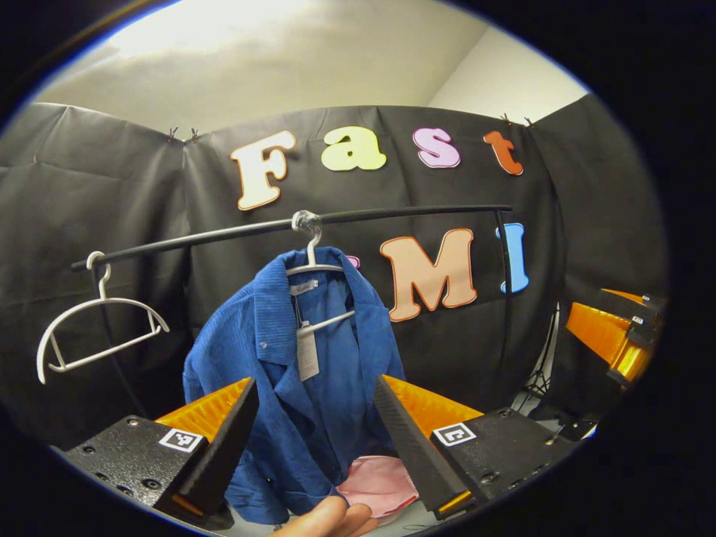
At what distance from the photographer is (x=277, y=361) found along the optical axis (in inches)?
8.48

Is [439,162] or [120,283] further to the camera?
[439,162]

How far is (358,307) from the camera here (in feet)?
1.171

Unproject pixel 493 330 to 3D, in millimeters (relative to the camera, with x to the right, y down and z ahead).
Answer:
(502, 244, 741)

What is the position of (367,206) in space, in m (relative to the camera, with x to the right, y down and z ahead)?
(0.034, -0.219, 0.732)

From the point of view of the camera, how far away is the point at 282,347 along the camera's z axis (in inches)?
8.83

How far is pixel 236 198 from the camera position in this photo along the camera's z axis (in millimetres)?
704

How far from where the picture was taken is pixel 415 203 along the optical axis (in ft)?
2.467

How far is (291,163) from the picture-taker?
2.355 feet

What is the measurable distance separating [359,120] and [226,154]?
0.527 meters

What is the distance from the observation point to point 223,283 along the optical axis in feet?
2.260

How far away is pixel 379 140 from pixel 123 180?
890 mm

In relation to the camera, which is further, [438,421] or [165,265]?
[165,265]

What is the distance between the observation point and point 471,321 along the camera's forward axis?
0.735 metres

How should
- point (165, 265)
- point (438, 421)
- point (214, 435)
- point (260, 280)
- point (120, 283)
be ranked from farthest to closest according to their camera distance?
point (165, 265) → point (120, 283) → point (260, 280) → point (438, 421) → point (214, 435)

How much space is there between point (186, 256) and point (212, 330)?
2.242 ft

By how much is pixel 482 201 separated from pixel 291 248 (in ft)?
2.386

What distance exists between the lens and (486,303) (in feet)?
2.440

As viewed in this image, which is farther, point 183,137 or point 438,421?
point 183,137

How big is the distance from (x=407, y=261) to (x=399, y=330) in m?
0.241

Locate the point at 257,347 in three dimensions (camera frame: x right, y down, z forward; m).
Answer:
(-0.095, 0.088, 0.205)

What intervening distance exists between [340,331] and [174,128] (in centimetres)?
120.4

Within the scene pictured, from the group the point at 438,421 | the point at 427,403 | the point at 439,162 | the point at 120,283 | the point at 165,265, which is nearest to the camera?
the point at 438,421
